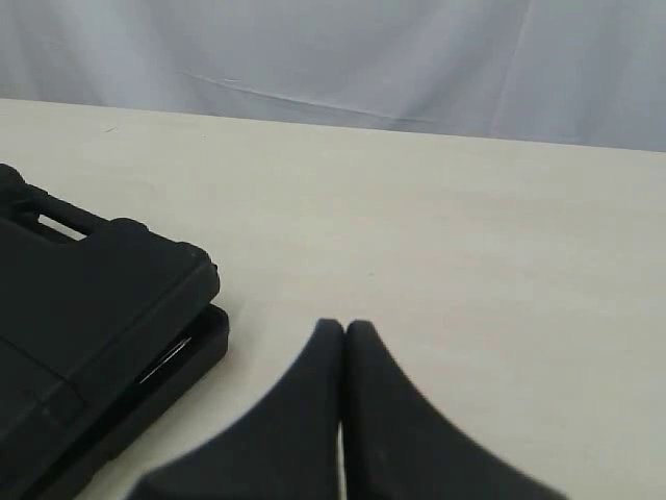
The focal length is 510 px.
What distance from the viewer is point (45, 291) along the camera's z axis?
0.946ft

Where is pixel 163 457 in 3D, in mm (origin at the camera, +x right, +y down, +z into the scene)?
(-92, 125, 284)

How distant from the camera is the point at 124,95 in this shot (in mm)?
1125

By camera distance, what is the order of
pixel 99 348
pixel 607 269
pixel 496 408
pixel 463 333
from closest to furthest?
pixel 99 348, pixel 496 408, pixel 463 333, pixel 607 269

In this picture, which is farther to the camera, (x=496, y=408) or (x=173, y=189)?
(x=173, y=189)

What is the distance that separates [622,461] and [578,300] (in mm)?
138

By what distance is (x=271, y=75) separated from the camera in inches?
43.02

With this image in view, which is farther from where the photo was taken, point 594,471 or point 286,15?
point 286,15

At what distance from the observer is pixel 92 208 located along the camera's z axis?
0.493 m

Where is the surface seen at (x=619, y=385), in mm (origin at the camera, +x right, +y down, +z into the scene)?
(186, 101, 335)

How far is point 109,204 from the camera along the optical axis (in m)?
0.500

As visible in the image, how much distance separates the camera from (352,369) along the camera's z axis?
0.094 m

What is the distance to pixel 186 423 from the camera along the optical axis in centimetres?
30.2

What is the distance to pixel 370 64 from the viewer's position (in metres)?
1.046

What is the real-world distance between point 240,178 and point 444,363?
0.306 m

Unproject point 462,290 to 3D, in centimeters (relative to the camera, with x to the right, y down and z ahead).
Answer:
(10.4, 4.8, 40.9)

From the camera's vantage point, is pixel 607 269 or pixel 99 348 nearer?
pixel 99 348

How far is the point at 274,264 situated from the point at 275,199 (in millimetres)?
106

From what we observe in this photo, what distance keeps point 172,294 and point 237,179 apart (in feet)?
0.887

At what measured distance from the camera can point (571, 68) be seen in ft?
3.027

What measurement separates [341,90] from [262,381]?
2.834 ft

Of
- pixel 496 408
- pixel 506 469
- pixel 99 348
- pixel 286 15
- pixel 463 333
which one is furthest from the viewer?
pixel 286 15

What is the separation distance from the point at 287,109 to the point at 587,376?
91.2 cm
